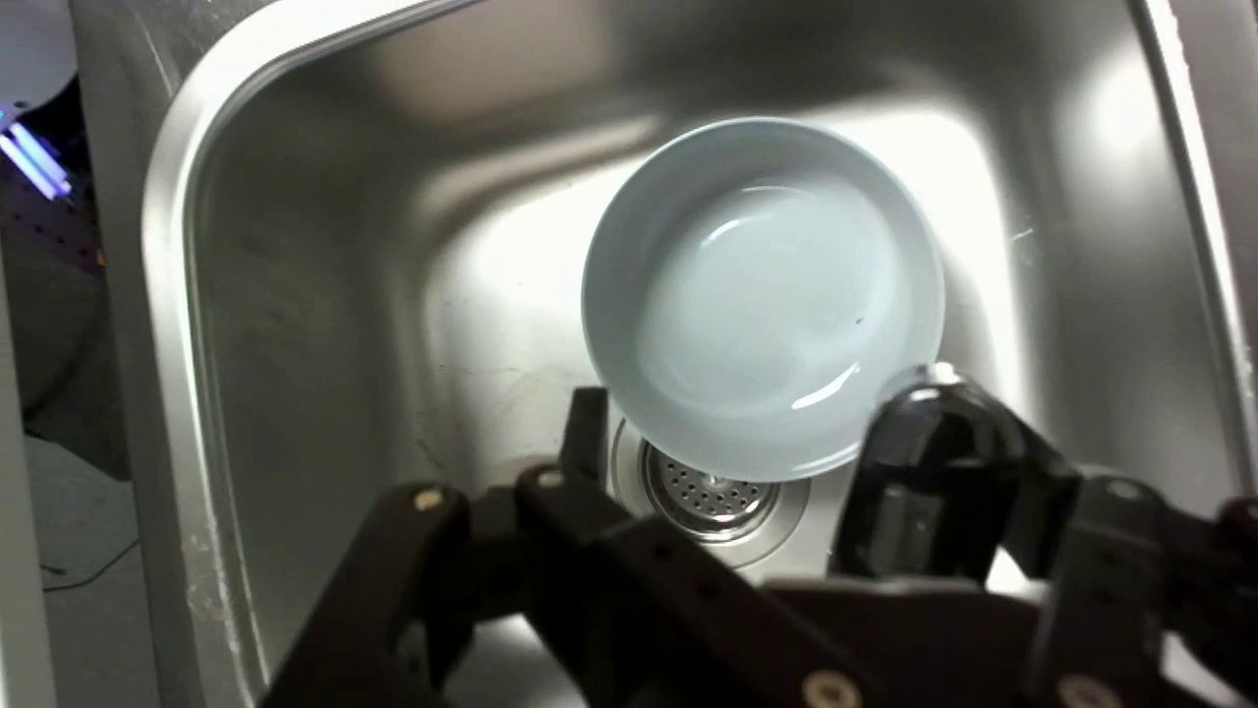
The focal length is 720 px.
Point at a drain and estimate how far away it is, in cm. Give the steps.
Location: (714, 497)
Opposite edges: (642, 481), (765, 521)
Size in pixels = √((765 - 642)² + (521 - 481)²) = 129 px
True size ≈ 7.9 cm
Distance from the camera = focal length · true size / size in pixels = 720 · 7.9 / 129 = 44.1 cm
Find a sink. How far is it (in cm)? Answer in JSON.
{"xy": [165, 235], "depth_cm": 34.9}
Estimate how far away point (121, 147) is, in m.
0.358
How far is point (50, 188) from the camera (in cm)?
55.5
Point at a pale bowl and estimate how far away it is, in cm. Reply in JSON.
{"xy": [766, 285], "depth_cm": 43.0}
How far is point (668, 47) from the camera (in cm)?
40.0
